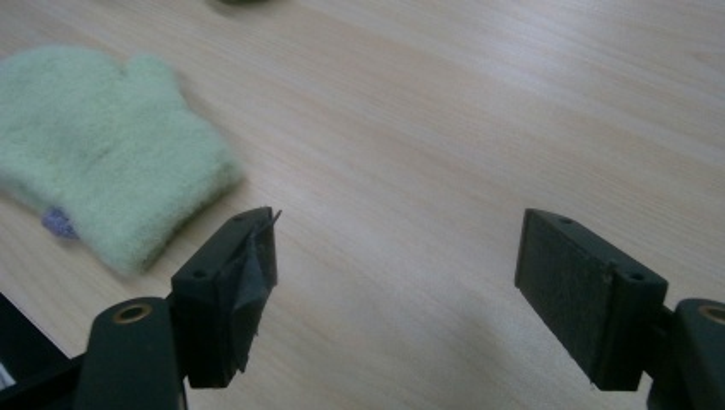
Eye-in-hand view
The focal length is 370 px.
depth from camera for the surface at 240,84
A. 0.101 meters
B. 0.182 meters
B

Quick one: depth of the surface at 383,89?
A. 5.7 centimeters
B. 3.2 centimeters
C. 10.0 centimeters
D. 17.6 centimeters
D

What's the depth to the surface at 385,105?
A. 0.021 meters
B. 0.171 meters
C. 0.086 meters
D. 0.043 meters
B

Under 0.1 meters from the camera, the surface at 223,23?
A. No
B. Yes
A

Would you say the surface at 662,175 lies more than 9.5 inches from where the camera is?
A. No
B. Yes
A

